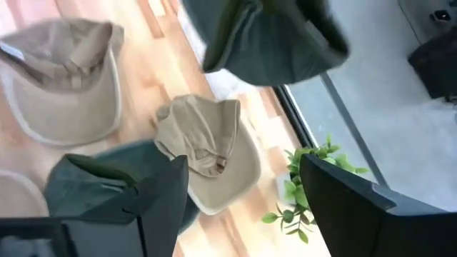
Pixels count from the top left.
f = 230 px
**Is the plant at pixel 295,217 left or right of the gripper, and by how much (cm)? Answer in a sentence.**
The horizontal offset in the image from the tool tip to the plant at pixel 295,217 is 10.5 cm right.

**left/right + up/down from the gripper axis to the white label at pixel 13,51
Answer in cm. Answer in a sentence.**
The in-plane displacement from the gripper axis to the white label at pixel 13,51 amounts to 33.3 cm left and 4.4 cm up.

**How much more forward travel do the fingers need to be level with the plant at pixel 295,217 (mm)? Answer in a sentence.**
Measured along the approach axis, the fingertips are short of the plant at pixel 295,217 by 217 mm.

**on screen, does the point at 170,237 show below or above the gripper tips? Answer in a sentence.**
The point at 170,237 appears below the gripper tips in the photo.

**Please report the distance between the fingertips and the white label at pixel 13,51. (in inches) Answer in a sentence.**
Distance from the claw tips to the white label at pixel 13,51 is estimated at 16.9 in.

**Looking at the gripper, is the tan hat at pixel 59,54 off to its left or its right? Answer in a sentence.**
For alignment with the tan hat at pixel 59,54, the direction of travel is left.

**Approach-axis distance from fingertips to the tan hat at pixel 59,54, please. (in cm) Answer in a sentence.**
The forward offset of the tan hat at pixel 59,54 from the gripper's fingertips along the approach axis is 30.3 cm.

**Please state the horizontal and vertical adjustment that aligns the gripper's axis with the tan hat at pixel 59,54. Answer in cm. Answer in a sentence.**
In the gripper frame, pointing the fingers straight at the tan hat at pixel 59,54 calls for a shift of 29.0 cm left and 3.7 cm up.

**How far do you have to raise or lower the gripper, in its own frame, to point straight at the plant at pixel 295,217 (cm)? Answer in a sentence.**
The gripper's vertical error to the plant at pixel 295,217, expressed in its own frame, is 22.2 cm down.

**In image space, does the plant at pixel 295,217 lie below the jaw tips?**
Yes.

